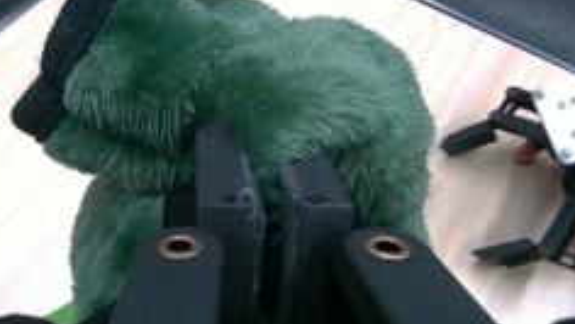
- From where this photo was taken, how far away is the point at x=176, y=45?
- 10.6 centimeters
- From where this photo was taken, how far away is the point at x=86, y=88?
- 10.0 centimeters
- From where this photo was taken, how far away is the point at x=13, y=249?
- 38.0 centimeters
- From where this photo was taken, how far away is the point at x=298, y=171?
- 8.9 centimeters
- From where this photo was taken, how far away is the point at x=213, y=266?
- 6.8 centimeters
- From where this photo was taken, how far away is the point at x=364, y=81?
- 9.8 centimeters
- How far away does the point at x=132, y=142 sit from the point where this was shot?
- 10.8 centimeters
